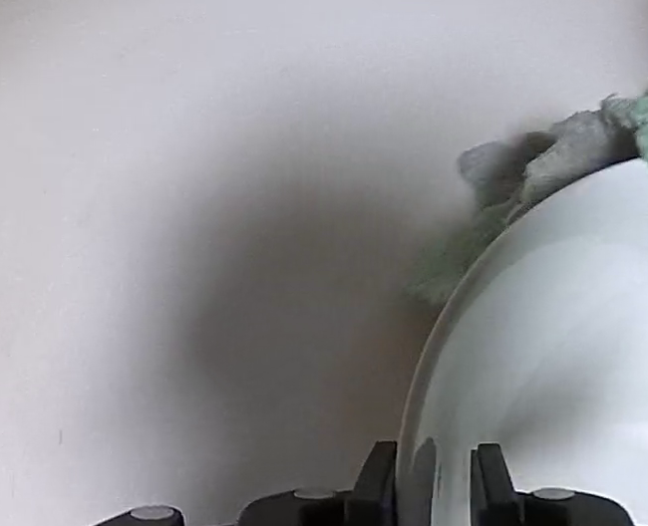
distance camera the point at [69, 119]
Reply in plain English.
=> I'd say 12.7 inches.
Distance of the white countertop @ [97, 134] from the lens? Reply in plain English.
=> The white countertop @ [97, 134] sits about 12.5 inches away.
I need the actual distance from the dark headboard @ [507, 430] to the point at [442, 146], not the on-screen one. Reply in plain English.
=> I can't answer that: there isn't a dark headboard in the photo.
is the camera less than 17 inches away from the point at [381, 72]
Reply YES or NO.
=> YES
